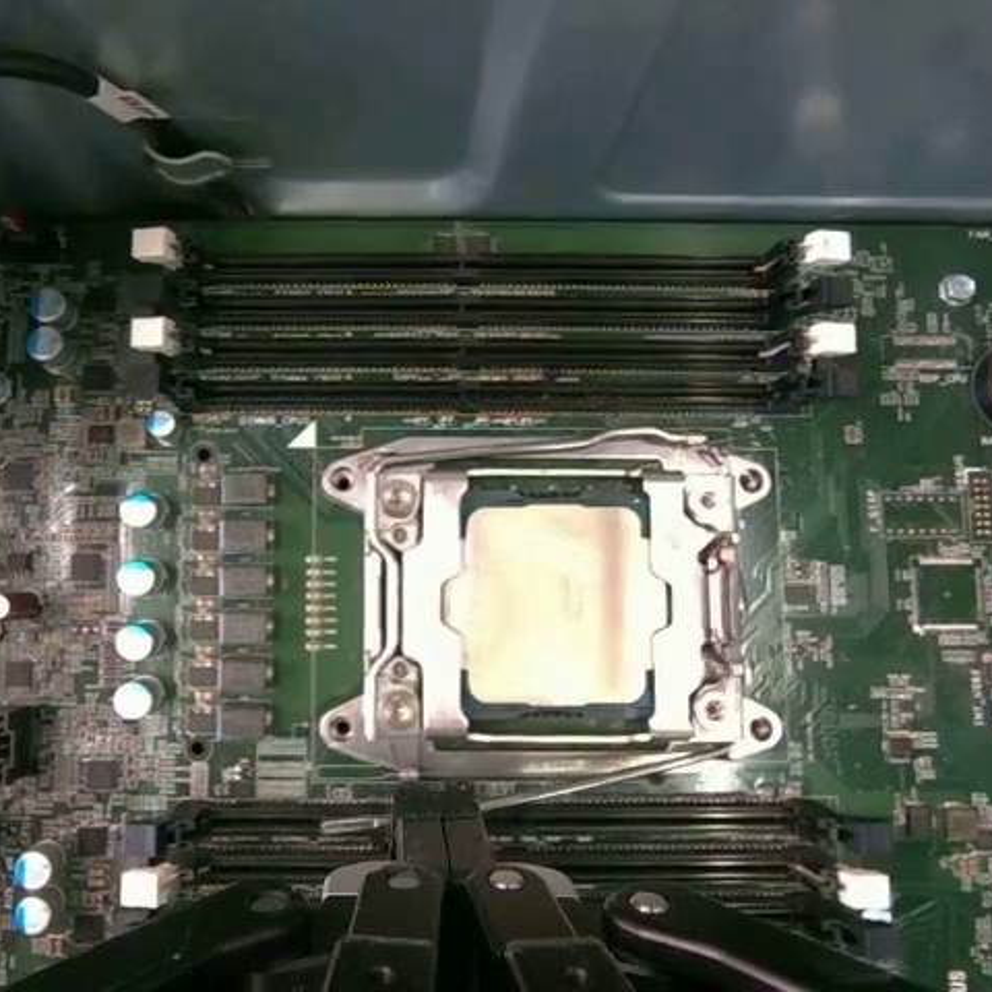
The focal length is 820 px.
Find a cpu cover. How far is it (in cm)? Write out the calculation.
Pixel: (412, 600)
Endpoints: (363, 613), (739, 597)
Size in the image = √((739 − 363)² + (613 − 597)²) = 376 px
Physical size ≈ 8.3 cm
Depth = focal length × physical size ÷ size in the image = 820 × 8.3 ÷ 376 = 18.1 cm
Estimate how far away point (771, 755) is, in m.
0.183
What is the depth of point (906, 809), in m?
0.182
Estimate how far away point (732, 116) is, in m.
0.156
